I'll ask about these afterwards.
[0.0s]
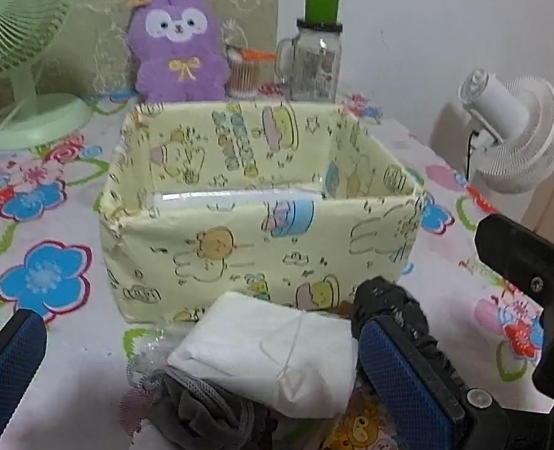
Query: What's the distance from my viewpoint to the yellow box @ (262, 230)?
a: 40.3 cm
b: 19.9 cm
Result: b
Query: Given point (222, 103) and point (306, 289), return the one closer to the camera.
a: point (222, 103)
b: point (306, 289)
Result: b
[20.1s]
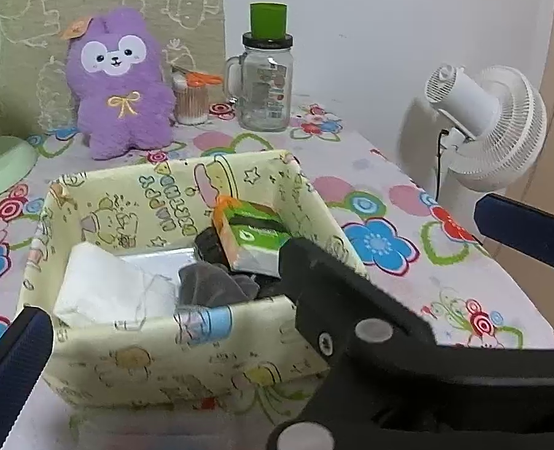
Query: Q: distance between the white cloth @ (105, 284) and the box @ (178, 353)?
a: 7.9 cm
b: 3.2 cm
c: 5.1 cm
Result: a
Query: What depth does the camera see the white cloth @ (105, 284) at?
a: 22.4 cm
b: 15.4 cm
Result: a
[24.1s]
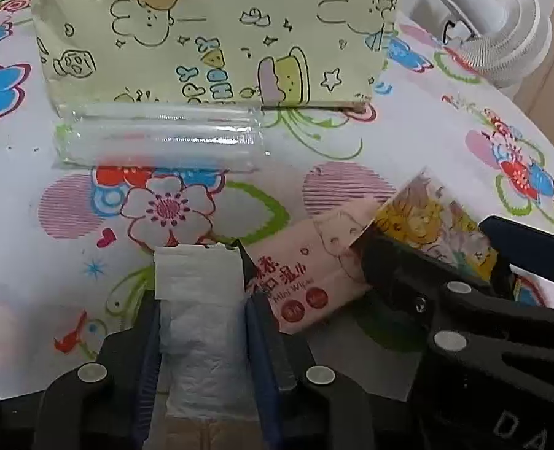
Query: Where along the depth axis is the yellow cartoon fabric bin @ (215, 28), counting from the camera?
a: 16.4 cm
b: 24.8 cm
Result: a
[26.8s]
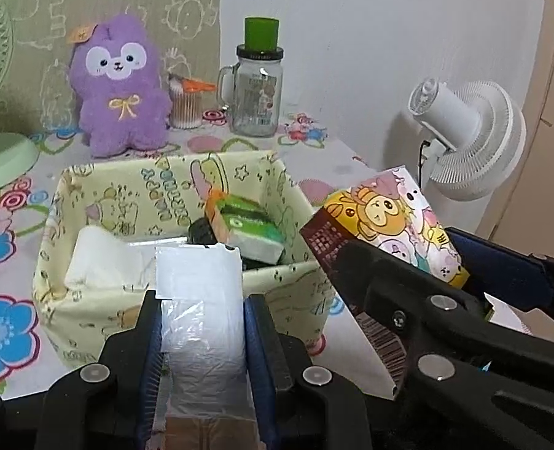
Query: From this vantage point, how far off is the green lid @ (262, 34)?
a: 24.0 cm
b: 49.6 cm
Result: b
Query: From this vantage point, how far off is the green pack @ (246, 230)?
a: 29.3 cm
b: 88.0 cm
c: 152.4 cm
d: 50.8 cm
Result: a
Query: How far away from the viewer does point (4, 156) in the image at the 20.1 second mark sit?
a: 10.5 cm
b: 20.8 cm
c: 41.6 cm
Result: c
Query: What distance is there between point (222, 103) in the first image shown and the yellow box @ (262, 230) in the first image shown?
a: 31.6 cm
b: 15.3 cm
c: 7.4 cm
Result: b
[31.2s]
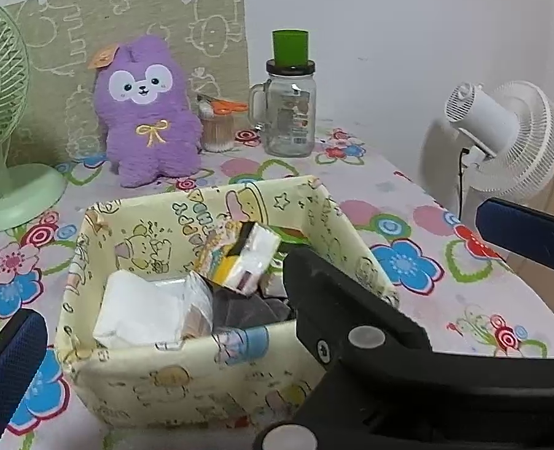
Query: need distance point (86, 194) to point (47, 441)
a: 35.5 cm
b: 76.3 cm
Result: a
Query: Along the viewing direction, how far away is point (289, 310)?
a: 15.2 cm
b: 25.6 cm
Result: b
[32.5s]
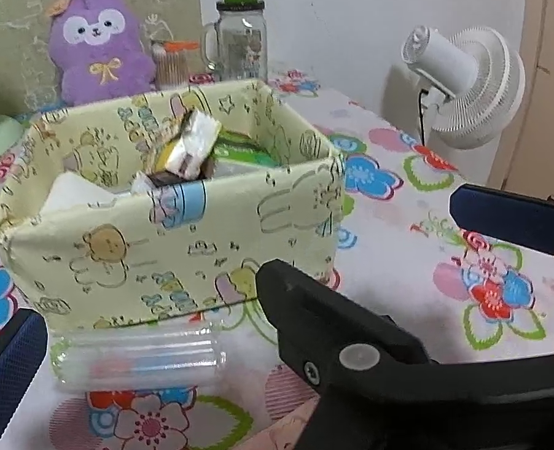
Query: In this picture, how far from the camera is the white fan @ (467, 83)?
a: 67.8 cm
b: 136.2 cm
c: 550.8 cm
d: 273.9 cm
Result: a
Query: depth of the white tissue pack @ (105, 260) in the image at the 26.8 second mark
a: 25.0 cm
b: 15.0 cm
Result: a
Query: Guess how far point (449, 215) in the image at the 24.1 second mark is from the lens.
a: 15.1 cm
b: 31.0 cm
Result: a
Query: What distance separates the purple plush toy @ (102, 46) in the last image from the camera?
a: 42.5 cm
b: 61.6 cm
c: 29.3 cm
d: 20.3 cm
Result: a
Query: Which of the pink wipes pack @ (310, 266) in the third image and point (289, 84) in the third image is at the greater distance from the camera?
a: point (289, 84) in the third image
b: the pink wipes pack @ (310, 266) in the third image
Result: a
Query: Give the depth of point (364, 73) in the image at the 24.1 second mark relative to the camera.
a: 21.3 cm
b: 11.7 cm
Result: a
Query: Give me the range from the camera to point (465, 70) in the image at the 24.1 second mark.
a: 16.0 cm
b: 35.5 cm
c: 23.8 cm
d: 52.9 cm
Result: b
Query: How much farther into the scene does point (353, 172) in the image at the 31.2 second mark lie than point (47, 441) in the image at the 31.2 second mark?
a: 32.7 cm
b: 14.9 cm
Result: a
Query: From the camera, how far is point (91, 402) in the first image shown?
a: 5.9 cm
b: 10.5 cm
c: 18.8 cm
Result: c
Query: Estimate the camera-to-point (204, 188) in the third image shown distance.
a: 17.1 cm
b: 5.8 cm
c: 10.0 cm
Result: a
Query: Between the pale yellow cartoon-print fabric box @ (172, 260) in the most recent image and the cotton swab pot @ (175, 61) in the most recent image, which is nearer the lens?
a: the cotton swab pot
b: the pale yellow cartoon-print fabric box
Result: b
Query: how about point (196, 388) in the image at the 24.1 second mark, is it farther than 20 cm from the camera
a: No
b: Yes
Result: a
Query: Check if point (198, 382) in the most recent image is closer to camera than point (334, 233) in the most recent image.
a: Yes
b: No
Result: a
